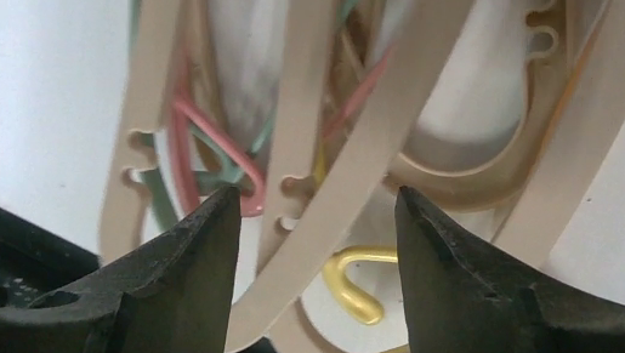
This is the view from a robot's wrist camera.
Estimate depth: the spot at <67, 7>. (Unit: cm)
About 26.7 cm from the camera.
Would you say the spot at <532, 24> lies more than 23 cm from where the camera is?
No
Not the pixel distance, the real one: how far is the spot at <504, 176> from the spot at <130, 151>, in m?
I get 0.135 m.
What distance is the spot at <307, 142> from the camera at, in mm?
It's roughly 178 mm from the lens.
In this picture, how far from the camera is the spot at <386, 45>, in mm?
About 190 mm.
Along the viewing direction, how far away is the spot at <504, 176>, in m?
Roughly 0.182 m from the viewpoint.
